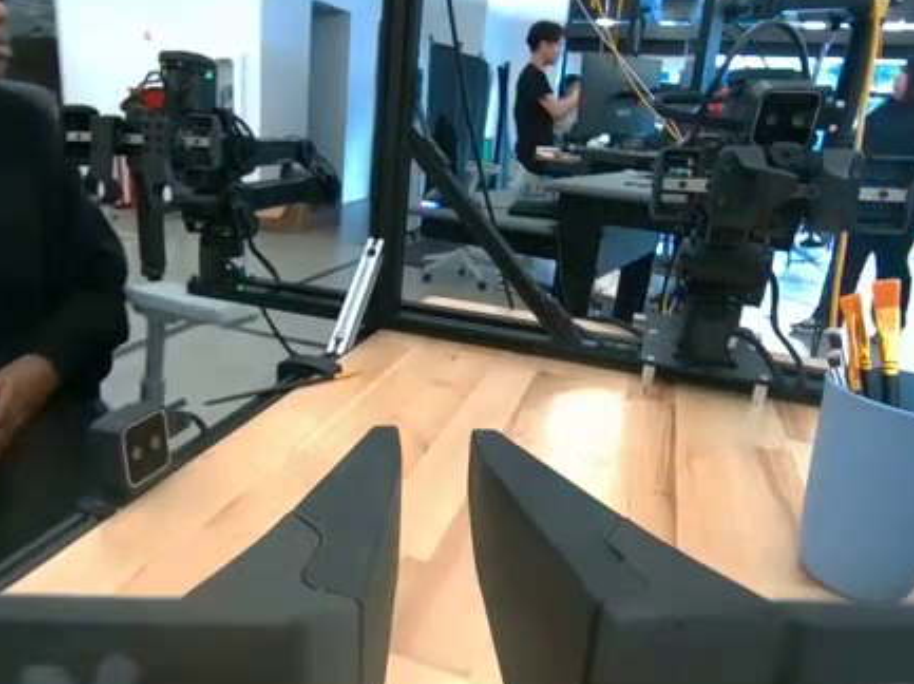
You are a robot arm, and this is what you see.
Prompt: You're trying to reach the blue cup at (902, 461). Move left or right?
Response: right

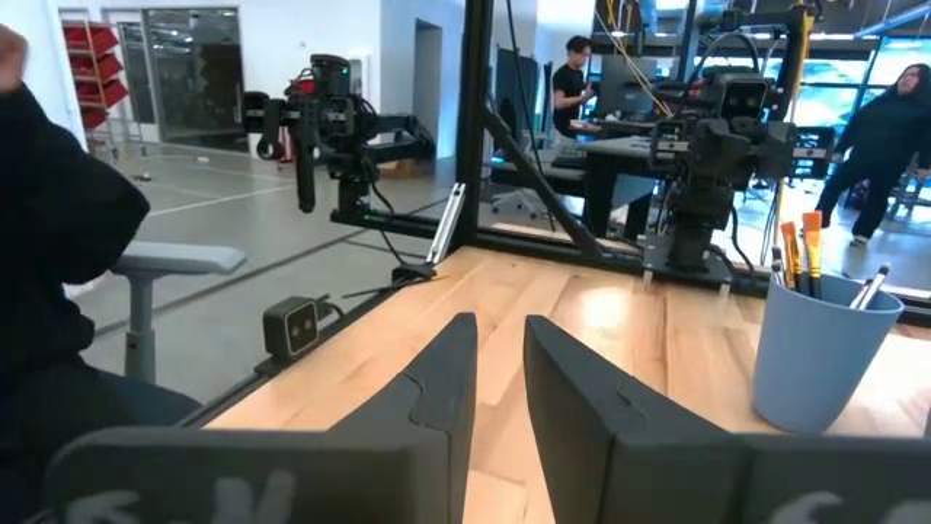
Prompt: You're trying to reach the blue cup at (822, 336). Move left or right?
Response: right

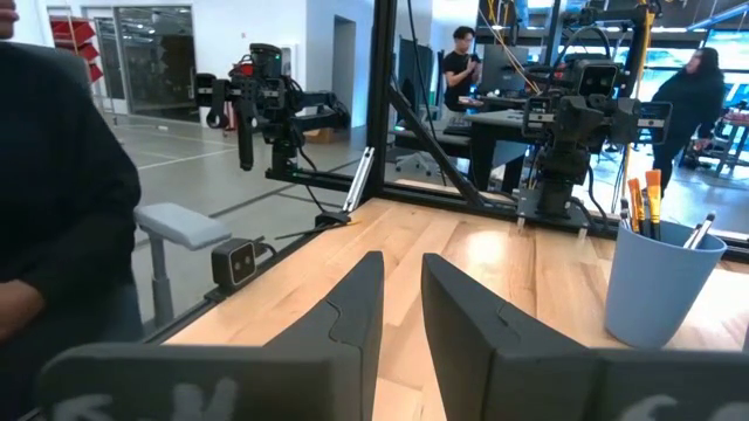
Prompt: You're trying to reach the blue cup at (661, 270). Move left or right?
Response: right

